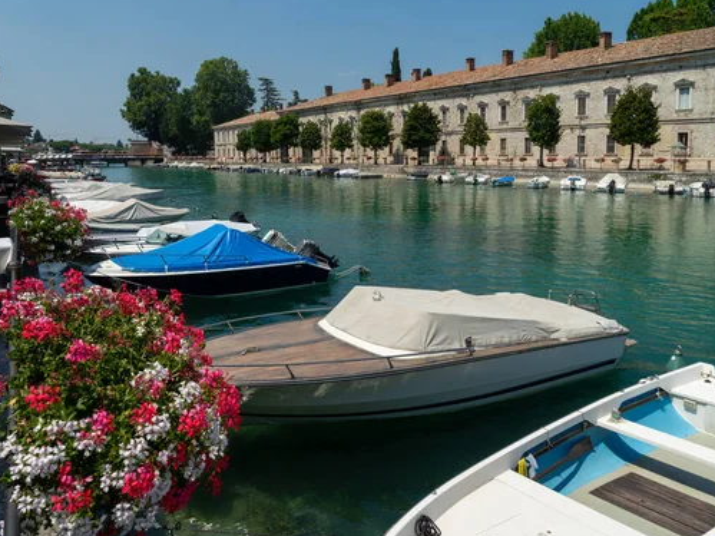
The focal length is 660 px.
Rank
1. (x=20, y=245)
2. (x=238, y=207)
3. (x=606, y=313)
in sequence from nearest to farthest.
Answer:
(x=20, y=245) < (x=606, y=313) < (x=238, y=207)

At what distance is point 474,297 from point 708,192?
138 ft

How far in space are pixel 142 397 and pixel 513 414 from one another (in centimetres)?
711

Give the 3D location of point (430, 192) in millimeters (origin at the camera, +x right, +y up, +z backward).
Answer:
(6335, 6524, -57351)

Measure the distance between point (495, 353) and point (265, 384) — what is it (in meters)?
3.42

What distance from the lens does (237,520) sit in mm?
7197

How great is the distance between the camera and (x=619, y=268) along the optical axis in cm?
2181

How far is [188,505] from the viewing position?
24.1 feet

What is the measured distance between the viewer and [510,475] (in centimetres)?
642

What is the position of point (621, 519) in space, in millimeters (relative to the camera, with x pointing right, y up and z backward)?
(2576, -2457, -6475)

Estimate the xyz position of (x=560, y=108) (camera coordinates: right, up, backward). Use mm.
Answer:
(20920, 16429, -68033)

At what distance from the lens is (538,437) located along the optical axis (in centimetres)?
690

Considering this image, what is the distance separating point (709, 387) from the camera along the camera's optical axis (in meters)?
8.72

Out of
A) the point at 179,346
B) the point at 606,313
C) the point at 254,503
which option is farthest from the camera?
the point at 606,313

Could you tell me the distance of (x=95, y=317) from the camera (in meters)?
5.22

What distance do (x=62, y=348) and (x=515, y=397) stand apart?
7.41 meters

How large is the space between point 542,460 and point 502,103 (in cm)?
7217

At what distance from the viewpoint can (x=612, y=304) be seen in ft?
56.0

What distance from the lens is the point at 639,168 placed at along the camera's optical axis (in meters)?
59.8

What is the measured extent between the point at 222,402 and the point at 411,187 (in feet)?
202

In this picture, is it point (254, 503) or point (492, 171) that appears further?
point (492, 171)

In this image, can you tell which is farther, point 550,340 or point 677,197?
point 677,197
